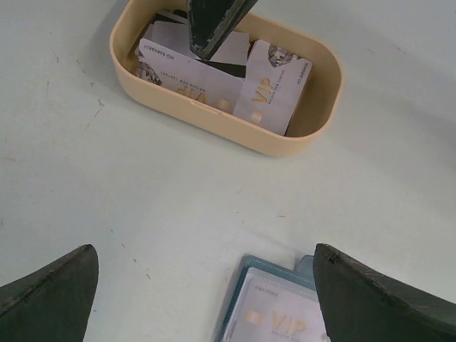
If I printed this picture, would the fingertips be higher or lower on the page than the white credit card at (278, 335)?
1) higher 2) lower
1
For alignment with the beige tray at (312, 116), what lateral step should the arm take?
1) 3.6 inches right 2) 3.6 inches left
1
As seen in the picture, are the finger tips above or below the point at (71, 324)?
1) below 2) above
2
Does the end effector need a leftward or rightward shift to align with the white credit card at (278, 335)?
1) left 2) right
2
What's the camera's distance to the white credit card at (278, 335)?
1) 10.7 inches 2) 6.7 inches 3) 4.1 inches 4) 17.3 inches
1
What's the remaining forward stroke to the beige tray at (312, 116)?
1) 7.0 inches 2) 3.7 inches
1
